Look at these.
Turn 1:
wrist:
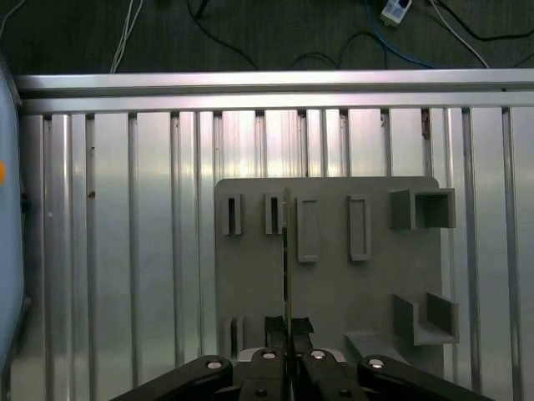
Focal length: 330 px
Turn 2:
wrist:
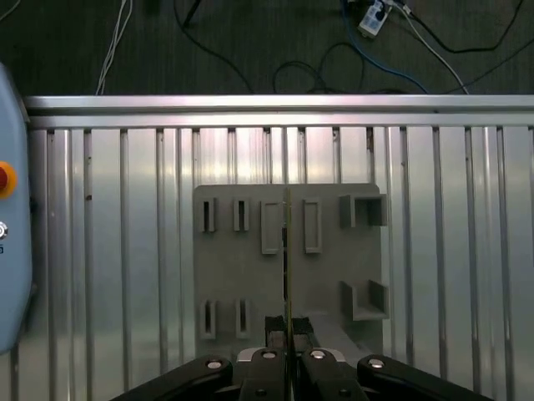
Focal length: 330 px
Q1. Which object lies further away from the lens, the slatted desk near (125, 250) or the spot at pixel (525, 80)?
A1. the spot at pixel (525, 80)

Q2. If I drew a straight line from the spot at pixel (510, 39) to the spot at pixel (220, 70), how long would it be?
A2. about 113.1 cm

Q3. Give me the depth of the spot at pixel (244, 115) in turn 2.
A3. about 37.5 cm

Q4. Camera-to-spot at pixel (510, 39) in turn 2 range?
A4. about 127.6 cm

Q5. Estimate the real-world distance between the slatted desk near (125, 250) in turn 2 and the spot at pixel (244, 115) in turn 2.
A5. about 20.2 cm

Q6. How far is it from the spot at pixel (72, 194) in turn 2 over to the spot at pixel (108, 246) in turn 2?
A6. about 7.2 cm

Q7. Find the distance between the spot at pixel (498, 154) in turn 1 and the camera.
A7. about 31.6 cm

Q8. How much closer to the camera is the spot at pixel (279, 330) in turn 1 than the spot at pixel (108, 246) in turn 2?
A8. 21.3 cm

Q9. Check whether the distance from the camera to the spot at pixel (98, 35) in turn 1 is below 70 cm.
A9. no

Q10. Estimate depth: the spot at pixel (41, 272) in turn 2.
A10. about 35.6 cm

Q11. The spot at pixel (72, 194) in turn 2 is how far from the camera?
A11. about 36.3 cm

